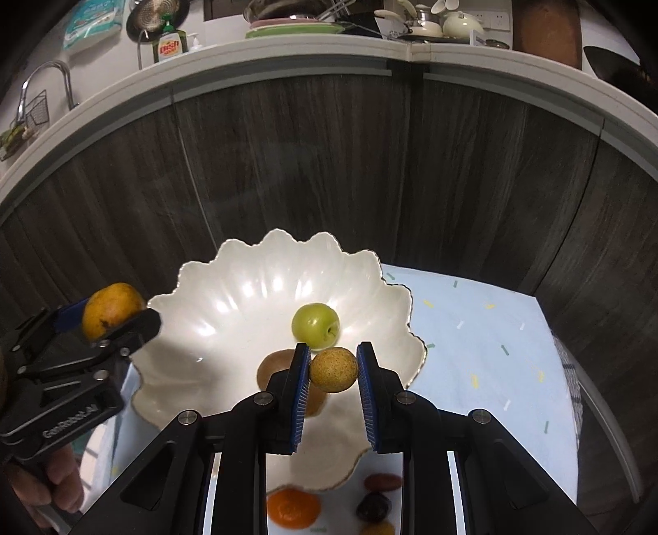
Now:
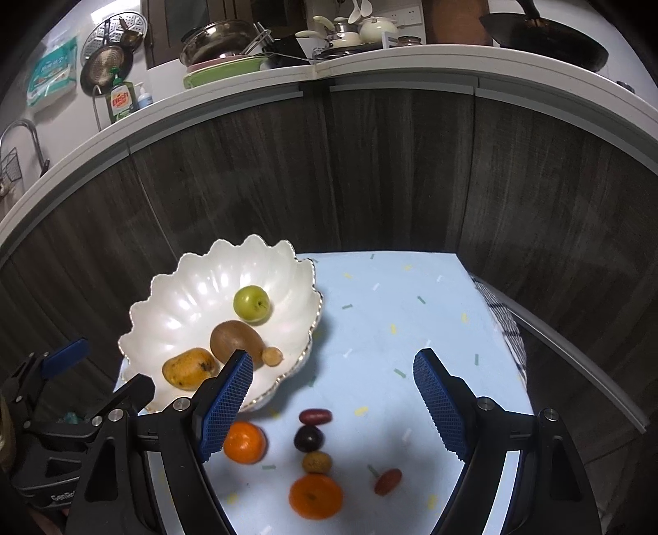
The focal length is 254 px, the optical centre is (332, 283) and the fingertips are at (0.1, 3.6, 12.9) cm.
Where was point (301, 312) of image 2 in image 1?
[380, 348]
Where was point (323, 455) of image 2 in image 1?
[388, 527]
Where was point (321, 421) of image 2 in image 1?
[390, 488]
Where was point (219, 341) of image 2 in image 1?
[270, 372]
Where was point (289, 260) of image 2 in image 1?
[371, 278]
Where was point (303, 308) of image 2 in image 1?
[383, 342]
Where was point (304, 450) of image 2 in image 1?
[366, 519]
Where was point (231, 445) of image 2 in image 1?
[279, 512]
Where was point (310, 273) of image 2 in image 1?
[404, 305]
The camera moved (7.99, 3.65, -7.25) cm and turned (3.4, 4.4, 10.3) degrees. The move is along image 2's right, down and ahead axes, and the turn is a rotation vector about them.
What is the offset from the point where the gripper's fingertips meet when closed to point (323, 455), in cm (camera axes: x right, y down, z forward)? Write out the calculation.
Match in image 1: (388, 527)
Lens distortion: too large to triangulate
Estimated depth ≈ 19.1 cm
Right of the camera ≈ -0.8 cm
Down from the camera ≈ 15.5 cm
Offset = (right, down, depth) − fingertips = (-0.8, 15.5, 19.1) − (0.1, 3.6, 12.9) = (-0.9, 11.9, 6.2) cm
Between the fingers? no
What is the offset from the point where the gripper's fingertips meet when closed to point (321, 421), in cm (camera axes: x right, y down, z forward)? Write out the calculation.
Match in image 1: (390, 488)
Lens distortion: too large to triangulate
Estimated depth ≈ 22.6 cm
Right of the camera ≈ -1.1 cm
Down from the camera ≈ 13.7 cm
Offset = (right, down, depth) − fingertips = (-1.1, 13.7, 22.6) − (0.1, 3.6, 12.9) = (-1.2, 10.1, 9.7) cm
Between the fingers? no
